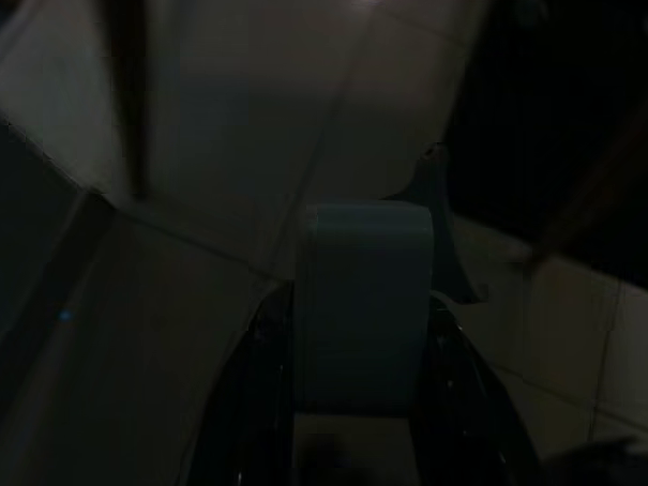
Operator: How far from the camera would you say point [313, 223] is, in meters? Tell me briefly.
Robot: Roughly 0.082 metres from the viewpoint.
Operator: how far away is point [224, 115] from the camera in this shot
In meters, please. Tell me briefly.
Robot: 0.788 metres from the camera.
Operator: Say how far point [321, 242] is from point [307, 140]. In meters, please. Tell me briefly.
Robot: Roughly 0.734 metres in a straight line.
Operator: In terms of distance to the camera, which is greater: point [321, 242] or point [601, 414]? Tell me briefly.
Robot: I'd go with point [601, 414].
